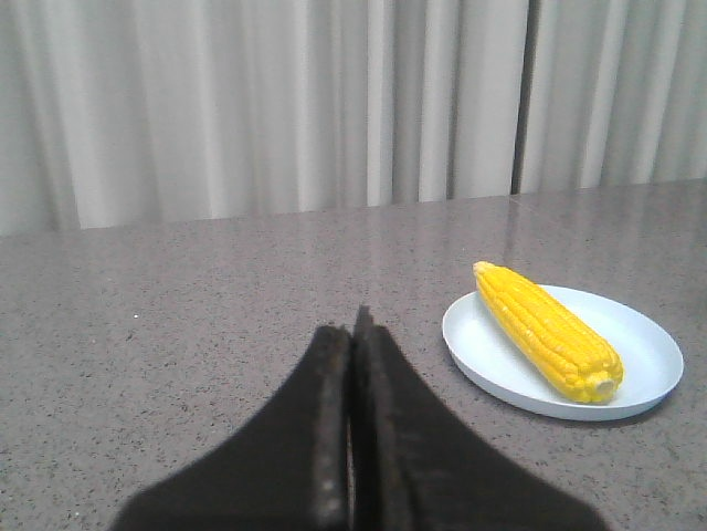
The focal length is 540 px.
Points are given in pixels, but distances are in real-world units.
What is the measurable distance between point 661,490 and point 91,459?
354 mm

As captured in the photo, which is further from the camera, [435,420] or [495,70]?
[495,70]

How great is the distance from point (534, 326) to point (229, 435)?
0.790 ft

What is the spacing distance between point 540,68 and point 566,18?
0.08 meters

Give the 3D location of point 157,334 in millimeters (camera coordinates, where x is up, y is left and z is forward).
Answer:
(-86, 180, 498)

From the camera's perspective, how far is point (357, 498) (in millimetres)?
94

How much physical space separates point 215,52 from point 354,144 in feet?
0.77

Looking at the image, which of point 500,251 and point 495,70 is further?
point 495,70

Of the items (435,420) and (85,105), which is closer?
(435,420)

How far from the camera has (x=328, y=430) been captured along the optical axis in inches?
3.00

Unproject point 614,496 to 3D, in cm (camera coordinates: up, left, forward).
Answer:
(-14.9, -15.2, 32.0)

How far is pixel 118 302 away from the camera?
0.56 meters

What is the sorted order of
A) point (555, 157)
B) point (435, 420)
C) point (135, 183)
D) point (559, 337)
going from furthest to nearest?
point (555, 157)
point (135, 183)
point (559, 337)
point (435, 420)

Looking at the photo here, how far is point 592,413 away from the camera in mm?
369

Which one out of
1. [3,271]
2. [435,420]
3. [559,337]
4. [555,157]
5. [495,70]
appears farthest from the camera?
[555,157]

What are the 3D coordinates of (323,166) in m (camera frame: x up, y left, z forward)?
(0.113, 0.048, 0.821)

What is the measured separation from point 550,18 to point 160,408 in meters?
0.75

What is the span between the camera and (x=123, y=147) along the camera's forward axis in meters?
0.75

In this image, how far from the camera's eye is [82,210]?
30.23 inches

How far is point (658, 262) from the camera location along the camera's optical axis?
62.6 centimetres

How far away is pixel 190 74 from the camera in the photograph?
28.80 inches

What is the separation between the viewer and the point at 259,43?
74.5 cm

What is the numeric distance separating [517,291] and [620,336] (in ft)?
0.33
